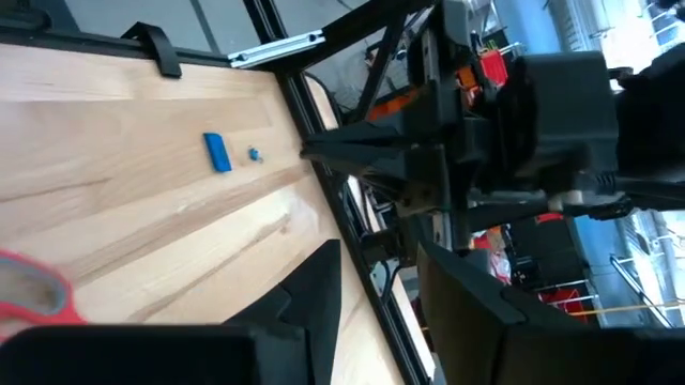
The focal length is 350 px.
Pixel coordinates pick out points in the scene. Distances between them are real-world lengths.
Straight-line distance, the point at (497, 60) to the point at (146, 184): 233.9 centimeters.
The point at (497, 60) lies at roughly 217.4 centimeters from the camera.
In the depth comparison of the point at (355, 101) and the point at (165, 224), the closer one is the point at (165, 224).
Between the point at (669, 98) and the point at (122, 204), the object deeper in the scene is the point at (122, 204).
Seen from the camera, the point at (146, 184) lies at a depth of 31.4 centimeters.
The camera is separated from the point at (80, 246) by 25.2 centimeters.
